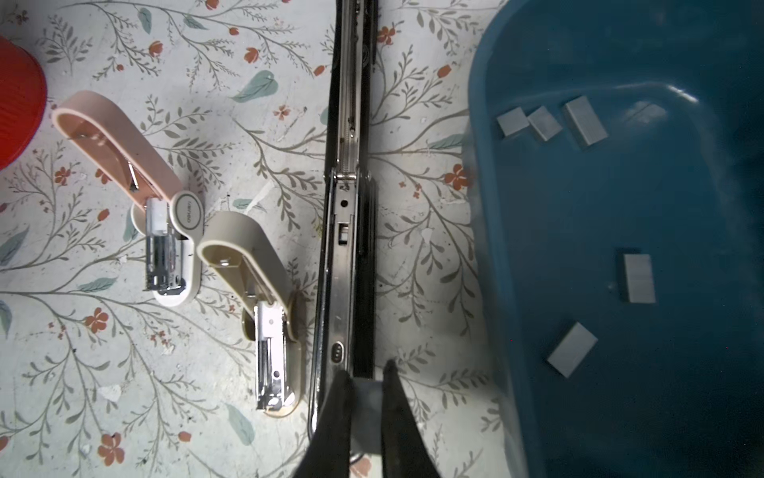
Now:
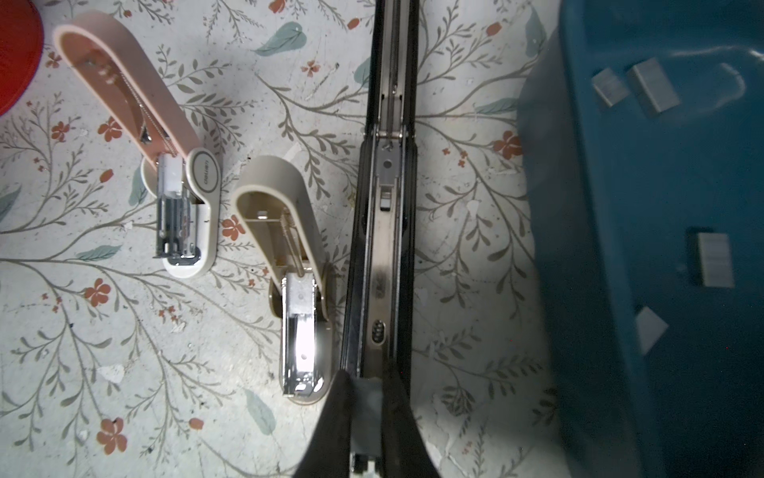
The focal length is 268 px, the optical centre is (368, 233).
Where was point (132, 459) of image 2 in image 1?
[129, 470]
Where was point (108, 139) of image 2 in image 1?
[104, 181]
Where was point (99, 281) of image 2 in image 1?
[98, 310]
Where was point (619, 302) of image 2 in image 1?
[510, 330]
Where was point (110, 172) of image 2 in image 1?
[106, 211]
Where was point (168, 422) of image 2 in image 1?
[160, 435]
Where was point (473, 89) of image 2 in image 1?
[426, 126]
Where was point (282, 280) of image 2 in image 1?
[254, 308]
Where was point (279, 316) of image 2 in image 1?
[253, 339]
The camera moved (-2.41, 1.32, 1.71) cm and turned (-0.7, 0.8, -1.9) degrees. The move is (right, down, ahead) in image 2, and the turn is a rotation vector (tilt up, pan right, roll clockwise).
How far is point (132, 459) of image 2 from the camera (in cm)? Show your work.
Same point in image 1: (129, 470)
Lens distortion: small, but non-square pixels can throw off triangulation
Depth ≈ 14.4 cm
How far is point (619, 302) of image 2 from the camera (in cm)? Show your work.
Same point in image 1: (510, 330)
Lens distortion: small
Corrected for the turn = (510, 330) rotated by (0.7, -0.8, 1.9) degrees = (501, 330)
Parallax in x = 501 - 619 = -118 px
Pixels from centre = 501 - 368 = 133 px
Depth = (focal length · move right - pixels from centre · move ahead) / parallax = (268 · (-2.41) - 133 · 1.71) / (-118) = (-645.88 - 227.43) / (-118) = -873.31 / (-118) = 7.4 cm
